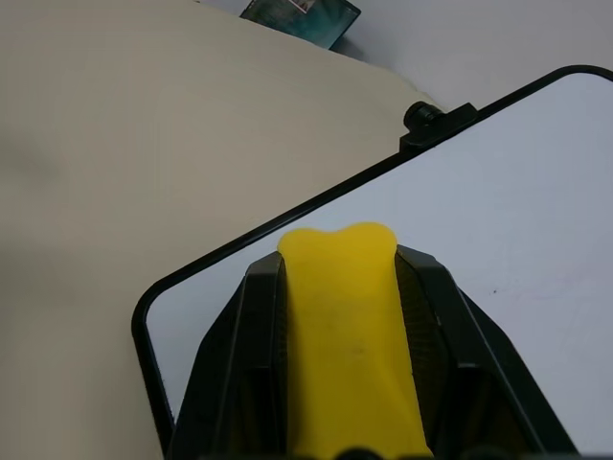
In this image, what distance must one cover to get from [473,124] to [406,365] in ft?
0.313

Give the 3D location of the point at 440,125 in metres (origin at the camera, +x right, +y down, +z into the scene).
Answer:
(0.050, -0.038, 0.137)

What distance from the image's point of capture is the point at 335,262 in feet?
0.312

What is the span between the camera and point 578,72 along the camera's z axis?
0.143 m

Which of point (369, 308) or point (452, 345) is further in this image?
point (369, 308)

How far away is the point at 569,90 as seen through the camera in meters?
0.139

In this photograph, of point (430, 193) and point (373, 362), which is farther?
point (430, 193)

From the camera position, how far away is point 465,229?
0.114m

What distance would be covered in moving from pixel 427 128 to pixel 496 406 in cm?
10.2

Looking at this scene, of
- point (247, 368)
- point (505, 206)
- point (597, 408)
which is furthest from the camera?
point (505, 206)

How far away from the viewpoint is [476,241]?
11.1 cm

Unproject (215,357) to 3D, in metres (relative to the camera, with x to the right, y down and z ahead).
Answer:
(-0.015, 0.022, 0.065)

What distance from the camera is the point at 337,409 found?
80mm

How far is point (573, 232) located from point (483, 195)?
0.026 m

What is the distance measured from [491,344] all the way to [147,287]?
0.106 meters

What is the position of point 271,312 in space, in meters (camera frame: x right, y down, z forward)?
(-0.006, 0.016, 0.074)

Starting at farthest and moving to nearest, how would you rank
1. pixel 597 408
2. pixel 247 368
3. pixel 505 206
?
pixel 505 206
pixel 597 408
pixel 247 368

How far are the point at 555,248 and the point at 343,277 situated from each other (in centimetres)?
6.3

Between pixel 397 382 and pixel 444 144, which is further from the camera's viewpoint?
pixel 444 144

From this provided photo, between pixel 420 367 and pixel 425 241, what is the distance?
1.86 inches

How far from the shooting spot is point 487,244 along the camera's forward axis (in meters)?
0.110

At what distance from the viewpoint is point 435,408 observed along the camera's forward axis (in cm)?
6.7

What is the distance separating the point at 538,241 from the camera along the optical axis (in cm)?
10.8
